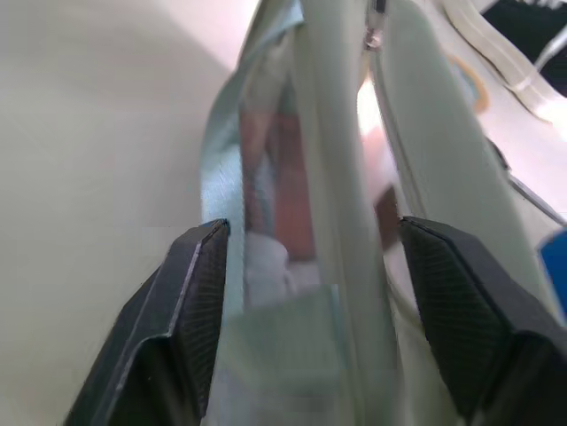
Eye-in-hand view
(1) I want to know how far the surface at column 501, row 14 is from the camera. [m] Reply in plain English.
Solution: The depth is 0.512 meters.
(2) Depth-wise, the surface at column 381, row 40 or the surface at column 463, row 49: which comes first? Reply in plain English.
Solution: Closer: the surface at column 381, row 40
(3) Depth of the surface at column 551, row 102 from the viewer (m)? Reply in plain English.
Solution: Approximately 0.506 meters.
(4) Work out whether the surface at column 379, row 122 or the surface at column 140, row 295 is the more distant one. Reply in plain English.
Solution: I think the surface at column 379, row 122.
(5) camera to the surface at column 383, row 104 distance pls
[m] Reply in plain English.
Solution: Close to 0.124 meters.
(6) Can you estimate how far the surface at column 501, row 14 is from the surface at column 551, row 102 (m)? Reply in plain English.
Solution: About 0.149 meters.
